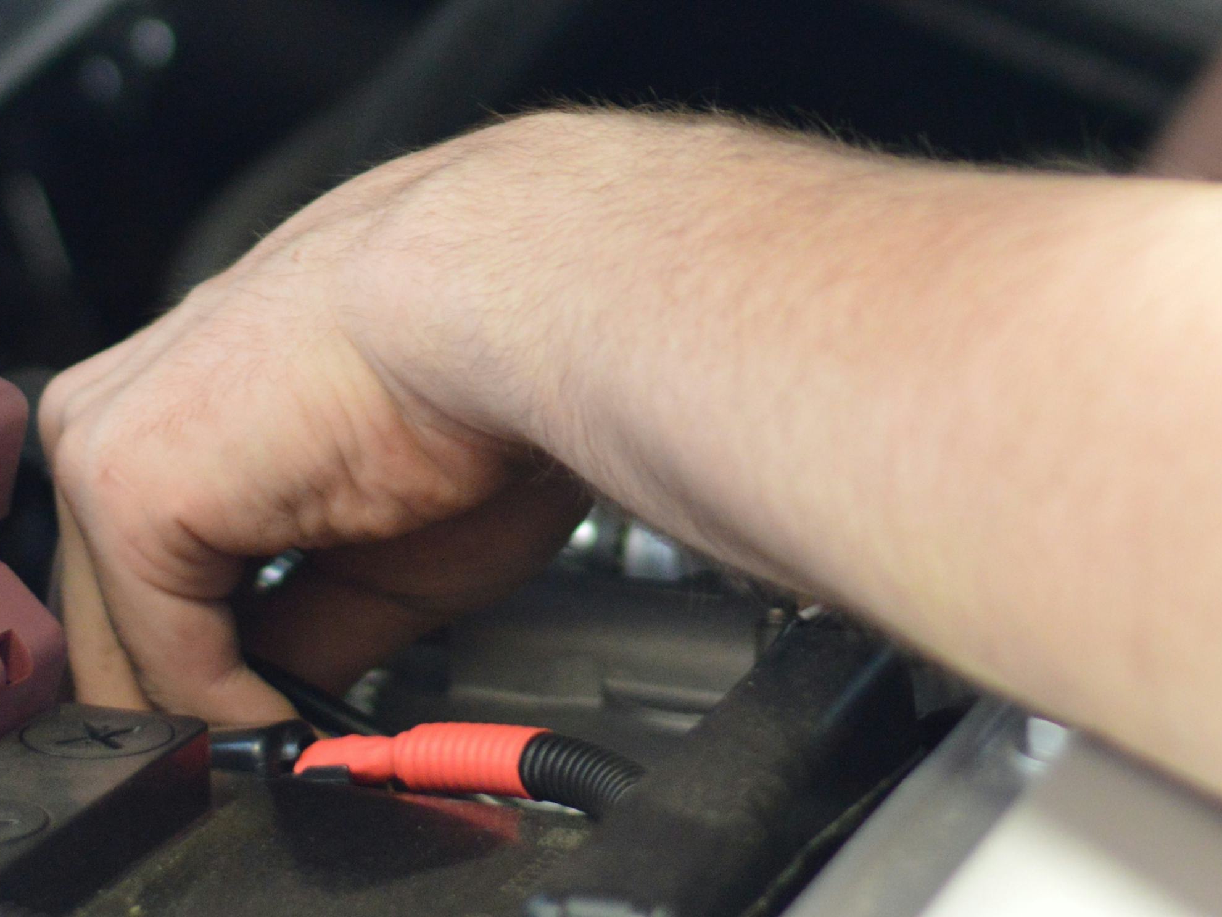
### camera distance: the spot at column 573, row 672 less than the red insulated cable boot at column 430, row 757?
No

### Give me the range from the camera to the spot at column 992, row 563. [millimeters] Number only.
361

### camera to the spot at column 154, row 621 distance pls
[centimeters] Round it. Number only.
55

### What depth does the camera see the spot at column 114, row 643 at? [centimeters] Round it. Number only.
57

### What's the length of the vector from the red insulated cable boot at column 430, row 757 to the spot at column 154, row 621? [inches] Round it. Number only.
4

